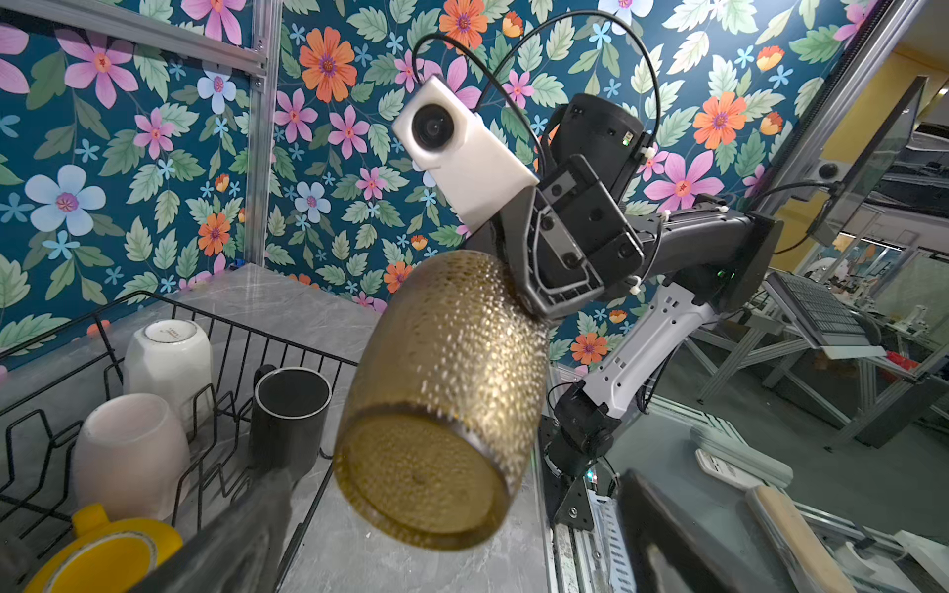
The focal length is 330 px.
**Which would a vertical shutter slit moving right-to-left across the frame expose last, the black mug at (291, 390) or the white mug at (130, 455)?**
the white mug

**If you numbered the white mug at (130, 455) and the black mug at (291, 390) from right to left, which would get number 1: the white mug at (130, 455) or the black mug at (291, 390)?**
the black mug

